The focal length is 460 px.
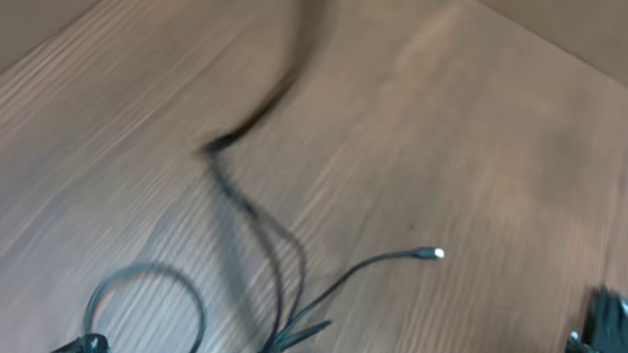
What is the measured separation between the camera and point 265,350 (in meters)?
0.46

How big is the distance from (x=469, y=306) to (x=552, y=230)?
174 mm

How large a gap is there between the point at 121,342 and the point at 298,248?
197 millimetres

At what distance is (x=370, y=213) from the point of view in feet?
1.82

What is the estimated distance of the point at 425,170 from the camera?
60.1 cm

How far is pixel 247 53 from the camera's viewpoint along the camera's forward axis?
64.1 centimetres

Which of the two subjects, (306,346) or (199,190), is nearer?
(306,346)

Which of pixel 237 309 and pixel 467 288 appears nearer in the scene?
pixel 237 309

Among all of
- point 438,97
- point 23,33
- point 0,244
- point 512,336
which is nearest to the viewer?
point 0,244

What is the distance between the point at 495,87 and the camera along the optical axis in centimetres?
70.1

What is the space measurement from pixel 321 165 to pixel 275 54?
181mm

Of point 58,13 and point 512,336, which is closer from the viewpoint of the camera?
point 512,336

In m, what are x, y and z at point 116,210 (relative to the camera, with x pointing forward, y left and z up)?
(0.502, 0.209, -0.037)

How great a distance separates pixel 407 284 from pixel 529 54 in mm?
475

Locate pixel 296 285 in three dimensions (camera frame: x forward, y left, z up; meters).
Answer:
(0.495, 0.018, -0.118)

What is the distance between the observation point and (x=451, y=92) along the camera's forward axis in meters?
0.68

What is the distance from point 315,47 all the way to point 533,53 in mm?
377

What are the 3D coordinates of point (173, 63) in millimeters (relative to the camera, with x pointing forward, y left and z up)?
(611, 179, 145)

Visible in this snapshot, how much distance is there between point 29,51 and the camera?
57.9 cm

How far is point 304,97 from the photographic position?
62.2 cm

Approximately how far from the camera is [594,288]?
22.03 inches

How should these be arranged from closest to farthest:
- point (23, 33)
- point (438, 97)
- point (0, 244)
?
1. point (0, 244)
2. point (23, 33)
3. point (438, 97)

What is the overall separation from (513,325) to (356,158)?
27.6 cm
